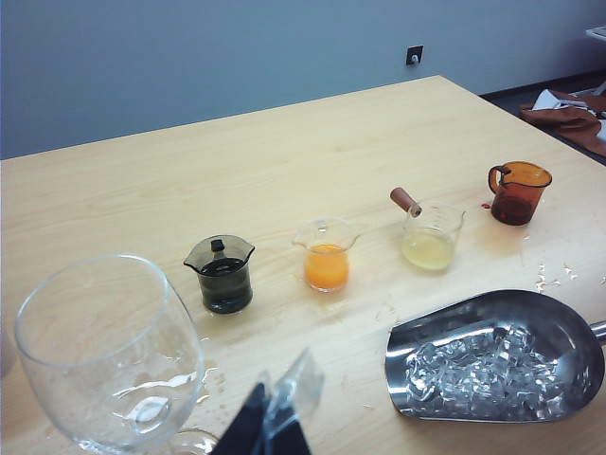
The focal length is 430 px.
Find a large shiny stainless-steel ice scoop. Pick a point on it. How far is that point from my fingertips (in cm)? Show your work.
Where the fingertips would meet: pixel (268, 401), depth ≈ 9.5 cm
Large shiny stainless-steel ice scoop: pixel (509, 354), depth ≈ 35.7 cm
Ahead = object depth − fingertip depth = 35.7 − 9.5 = 26.2 cm
Right of the fingertips ≈ 17.4 cm
Down from the fingertips ≈ 6.6 cm
Straight-line distance = √(ahead² + right² + down²) = √(26.2² + 17.4² + 6.6²) = 32.1 cm
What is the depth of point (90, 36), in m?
1.43
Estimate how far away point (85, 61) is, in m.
1.47
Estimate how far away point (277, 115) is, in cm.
79.0
